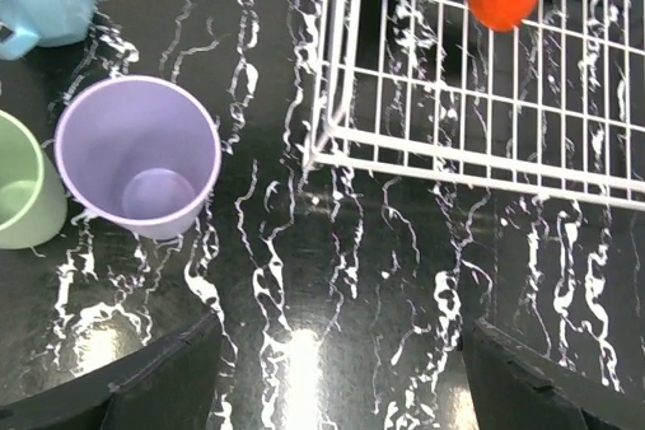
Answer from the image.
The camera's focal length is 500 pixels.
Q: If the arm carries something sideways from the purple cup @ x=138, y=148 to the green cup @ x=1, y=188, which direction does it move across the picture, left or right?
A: Left
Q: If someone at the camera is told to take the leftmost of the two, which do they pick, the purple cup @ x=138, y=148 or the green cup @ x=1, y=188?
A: The green cup
